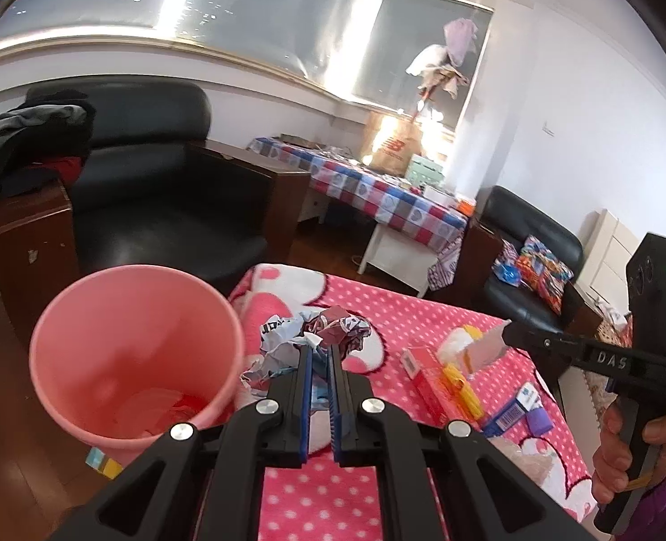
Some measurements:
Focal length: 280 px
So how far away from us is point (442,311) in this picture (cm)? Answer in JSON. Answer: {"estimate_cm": 45.3}
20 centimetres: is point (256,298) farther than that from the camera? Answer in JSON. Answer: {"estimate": true}
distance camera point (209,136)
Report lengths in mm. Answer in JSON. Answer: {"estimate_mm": 1249}
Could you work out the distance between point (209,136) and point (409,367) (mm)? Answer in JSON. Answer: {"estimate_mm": 1461}
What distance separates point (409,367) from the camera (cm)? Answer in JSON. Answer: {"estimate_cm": 32.1}
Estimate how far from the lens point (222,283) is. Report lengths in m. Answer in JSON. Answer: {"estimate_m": 0.678}
